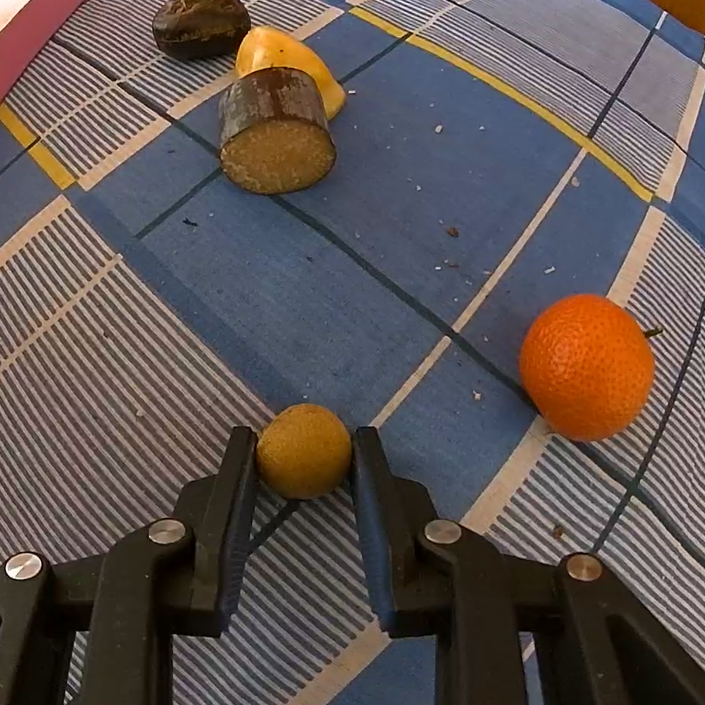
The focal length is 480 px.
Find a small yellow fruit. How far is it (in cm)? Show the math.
Pixel: (306, 442)
Edge pixels: (272, 488), (337, 417)
Apparent size = √((337 − 272)² + (488 − 417)²) = 96 px
Physical size ≈ 2.3 cm
Distance from the camera = focal length × physical size / apparent size = 480 × 2.3 / 96 = 11.5 cm
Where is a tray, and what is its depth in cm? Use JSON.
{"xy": [1, 7], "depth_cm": 23.1}
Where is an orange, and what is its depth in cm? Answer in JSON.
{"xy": [584, 359], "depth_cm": 10.1}
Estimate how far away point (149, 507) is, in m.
0.117
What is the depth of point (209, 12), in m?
0.170
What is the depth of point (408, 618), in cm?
6.4
